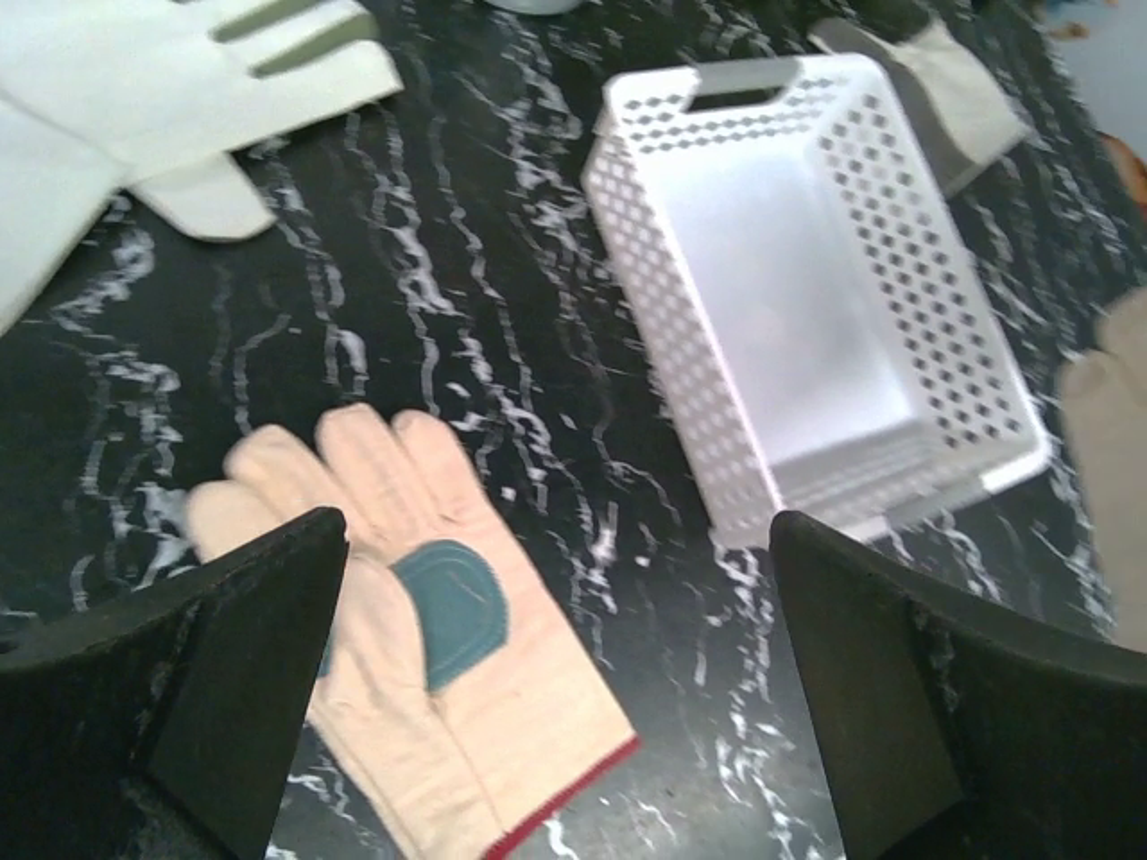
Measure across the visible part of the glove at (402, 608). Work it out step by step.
Physical size ≈ 23.8 cm
Opposite edges: (289, 435), (540, 819)
Size in pixels = √((540 − 289)² + (819 − 435)²) = 459 px
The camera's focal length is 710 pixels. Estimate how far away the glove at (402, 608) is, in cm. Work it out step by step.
Distance = focal length × physical size / size in pixels = 710 × 23.8 / 459 = 36.8 cm
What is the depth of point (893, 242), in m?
0.490
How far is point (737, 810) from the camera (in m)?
0.400
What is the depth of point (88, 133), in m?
0.378
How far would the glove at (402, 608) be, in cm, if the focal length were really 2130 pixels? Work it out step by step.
Distance = focal length × physical size / size in pixels = 2130 × 23.8 / 459 = 110.4 cm
